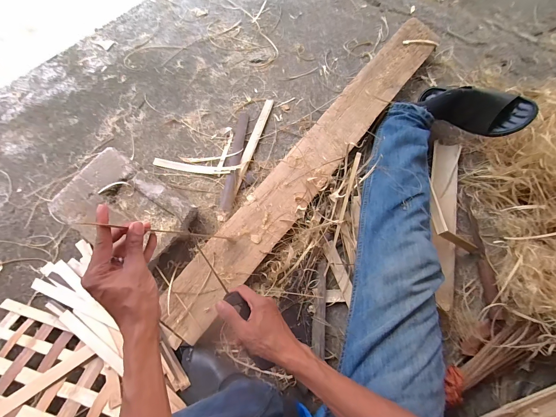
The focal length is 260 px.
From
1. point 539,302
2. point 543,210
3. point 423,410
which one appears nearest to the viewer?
point 423,410

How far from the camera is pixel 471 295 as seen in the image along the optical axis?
2.045ft

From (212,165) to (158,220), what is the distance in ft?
0.71

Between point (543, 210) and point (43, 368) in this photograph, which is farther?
point (543, 210)

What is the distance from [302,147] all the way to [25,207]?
741mm

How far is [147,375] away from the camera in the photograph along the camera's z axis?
0.29m

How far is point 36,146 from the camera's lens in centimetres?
74.2

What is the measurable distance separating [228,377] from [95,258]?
0.38 m

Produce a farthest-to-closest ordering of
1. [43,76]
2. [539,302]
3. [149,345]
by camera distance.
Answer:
1. [43,76]
2. [539,302]
3. [149,345]

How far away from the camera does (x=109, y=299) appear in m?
0.31

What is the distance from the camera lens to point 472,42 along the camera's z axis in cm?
82.3

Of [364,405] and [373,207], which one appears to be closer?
[364,405]

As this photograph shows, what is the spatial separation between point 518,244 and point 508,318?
167 millimetres

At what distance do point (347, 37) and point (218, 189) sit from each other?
2.166 feet

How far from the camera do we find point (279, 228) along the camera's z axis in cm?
61.7

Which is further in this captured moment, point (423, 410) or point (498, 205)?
point (498, 205)

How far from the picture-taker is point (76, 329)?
0.58 meters

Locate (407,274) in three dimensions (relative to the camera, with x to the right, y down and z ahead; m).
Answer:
(0.236, 0.120, 0.473)

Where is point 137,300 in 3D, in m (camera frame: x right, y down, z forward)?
(-0.168, 0.110, 0.313)

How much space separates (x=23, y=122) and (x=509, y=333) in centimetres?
137.3

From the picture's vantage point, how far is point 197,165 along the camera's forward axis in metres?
0.73

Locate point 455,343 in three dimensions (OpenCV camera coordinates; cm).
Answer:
(39.8, 30.2, 58.4)

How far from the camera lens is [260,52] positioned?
84.4cm
